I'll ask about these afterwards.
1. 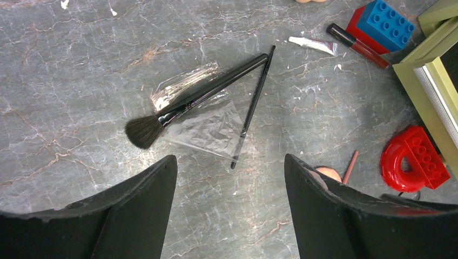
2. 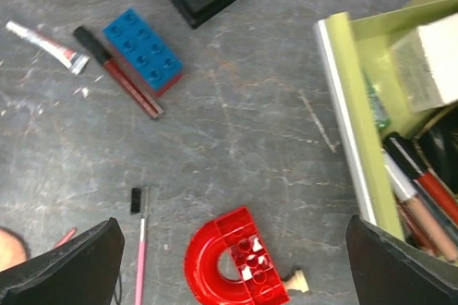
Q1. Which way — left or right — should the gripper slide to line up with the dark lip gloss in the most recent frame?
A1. Left

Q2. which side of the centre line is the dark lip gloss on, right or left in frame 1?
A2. Right

